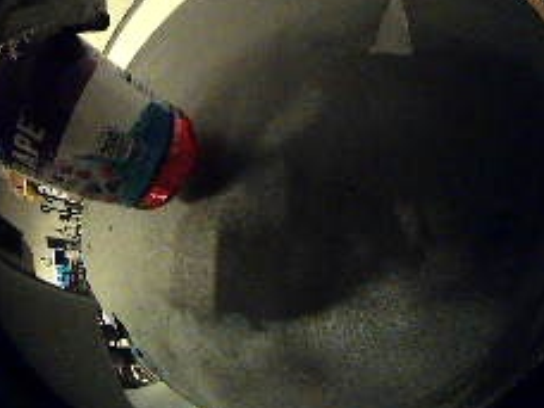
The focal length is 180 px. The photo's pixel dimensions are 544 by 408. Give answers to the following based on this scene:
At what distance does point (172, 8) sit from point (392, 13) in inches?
30.56

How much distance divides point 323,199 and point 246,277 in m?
0.052

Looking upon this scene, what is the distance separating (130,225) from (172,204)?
9.3cm

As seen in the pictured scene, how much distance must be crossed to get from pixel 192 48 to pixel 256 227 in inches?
8.99

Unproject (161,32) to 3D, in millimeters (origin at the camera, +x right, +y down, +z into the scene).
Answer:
(-346, -470, 322)

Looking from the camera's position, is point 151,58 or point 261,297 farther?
point 151,58

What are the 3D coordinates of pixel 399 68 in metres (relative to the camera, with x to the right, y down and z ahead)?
(0.058, -0.056, 0.054)

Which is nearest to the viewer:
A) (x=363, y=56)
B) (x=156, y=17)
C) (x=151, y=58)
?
(x=363, y=56)

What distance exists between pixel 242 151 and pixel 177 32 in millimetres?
354

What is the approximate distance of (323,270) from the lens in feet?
0.230

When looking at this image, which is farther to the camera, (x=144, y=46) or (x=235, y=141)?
(x=144, y=46)

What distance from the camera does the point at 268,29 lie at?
96 mm

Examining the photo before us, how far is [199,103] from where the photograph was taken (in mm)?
125

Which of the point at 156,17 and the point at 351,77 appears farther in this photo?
the point at 156,17

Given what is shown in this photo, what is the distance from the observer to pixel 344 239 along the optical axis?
0.067 metres

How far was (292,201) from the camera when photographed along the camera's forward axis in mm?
78

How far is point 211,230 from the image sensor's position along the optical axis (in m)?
0.103

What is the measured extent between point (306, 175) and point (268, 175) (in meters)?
0.019

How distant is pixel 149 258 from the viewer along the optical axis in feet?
0.458

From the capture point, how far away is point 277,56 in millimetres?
89

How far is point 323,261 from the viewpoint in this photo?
7.0 cm

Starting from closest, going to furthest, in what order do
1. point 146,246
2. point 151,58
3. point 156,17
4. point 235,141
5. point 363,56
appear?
point 363,56 → point 235,141 → point 146,246 → point 151,58 → point 156,17

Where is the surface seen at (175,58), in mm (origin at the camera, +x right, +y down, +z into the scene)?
(-142, -192, 181)
